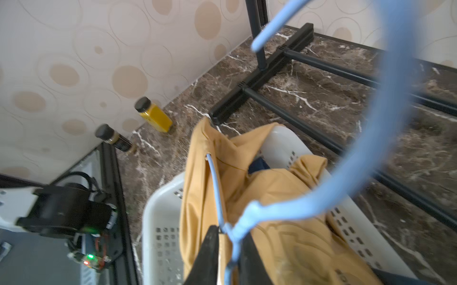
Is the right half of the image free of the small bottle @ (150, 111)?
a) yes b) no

a

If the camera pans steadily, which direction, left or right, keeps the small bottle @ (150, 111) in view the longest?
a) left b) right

a

